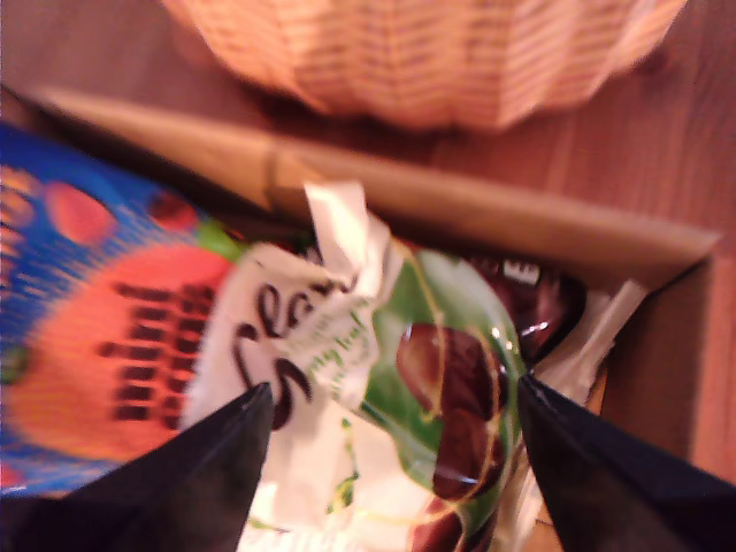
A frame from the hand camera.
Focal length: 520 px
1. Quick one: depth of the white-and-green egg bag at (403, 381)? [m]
Approximately 0.134 m.
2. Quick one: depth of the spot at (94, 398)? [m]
Approximately 0.140 m.
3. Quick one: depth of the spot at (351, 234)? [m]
Approximately 0.146 m.
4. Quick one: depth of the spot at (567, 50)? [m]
Approximately 0.157 m.
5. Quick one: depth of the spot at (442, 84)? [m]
Approximately 0.155 m.
